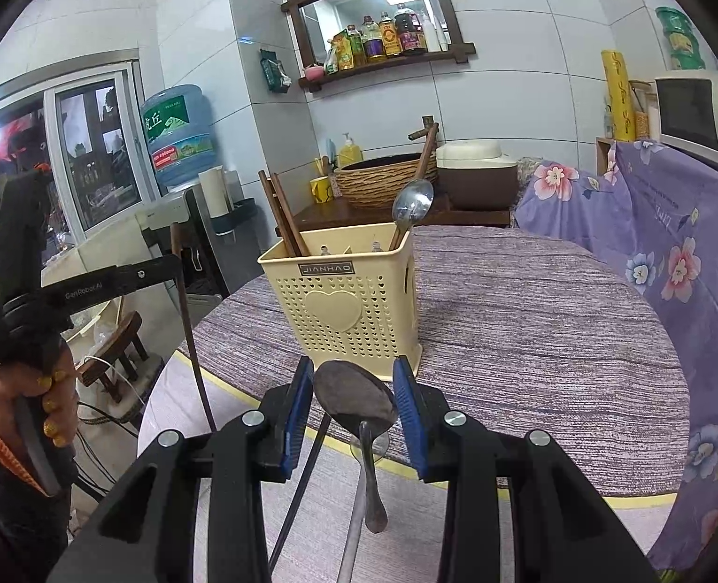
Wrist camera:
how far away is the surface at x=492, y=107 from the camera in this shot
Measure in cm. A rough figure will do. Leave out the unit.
90
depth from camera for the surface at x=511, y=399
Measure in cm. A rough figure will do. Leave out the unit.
24
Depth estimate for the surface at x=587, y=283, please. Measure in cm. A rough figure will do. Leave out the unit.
35
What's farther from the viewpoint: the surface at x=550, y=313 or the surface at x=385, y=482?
surface at x=550, y=313
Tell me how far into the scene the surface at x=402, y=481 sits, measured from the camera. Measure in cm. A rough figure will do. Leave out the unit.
20
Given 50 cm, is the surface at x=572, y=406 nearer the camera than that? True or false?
true
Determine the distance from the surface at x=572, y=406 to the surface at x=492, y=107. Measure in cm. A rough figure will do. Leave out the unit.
114
